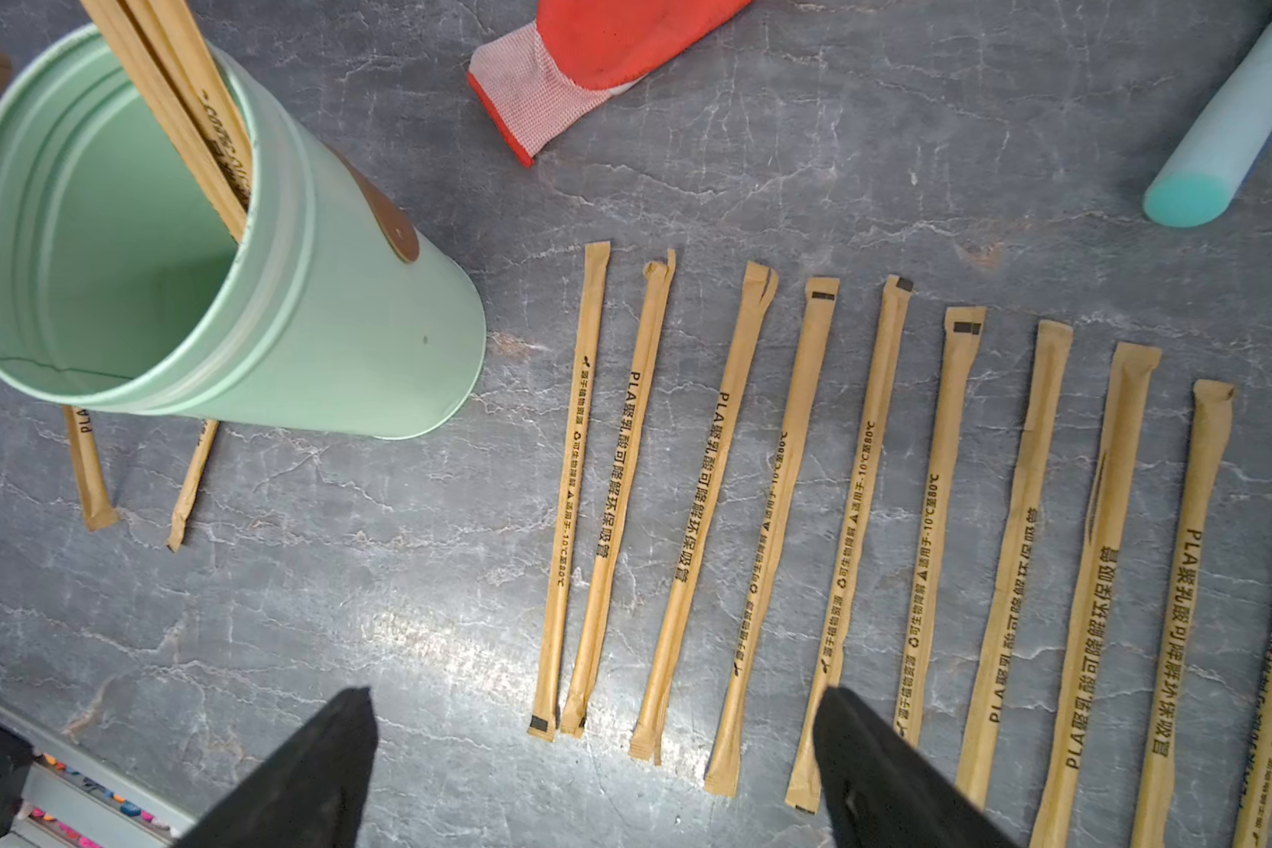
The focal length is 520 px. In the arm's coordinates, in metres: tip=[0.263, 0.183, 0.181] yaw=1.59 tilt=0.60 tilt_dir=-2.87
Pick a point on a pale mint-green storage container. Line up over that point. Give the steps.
Pale mint-green storage container: at (119, 310)
Spot straight below the gripper: (647, 579)
Offset right in the image: about -0.172 m
Offset up in the image: about 0.095 m
Image right, in the arm's axes = (cos(yaw), sin(yaw)) = (cos(1.59), sin(1.59)) = (-0.019, 1.000)
Image up, in the arm's axes = (-sin(yaw), cos(yaw)) = (-1.000, -0.019)
Move = offset right * image right + offset up * image up = -0.172 * (-0.019, 1.000) + 0.095 * (-1.000, -0.019) = (-0.092, -0.174) m
Goal = tip + move = (0.263, 0.183) + (-0.092, -0.174) = (0.171, 0.009) m
Length of the move = sqrt((-0.092)^2 + (-0.174)^2) = 0.197 m
Lined up before the move (within 0.02 m)? 0.197 >= 0.02, so no
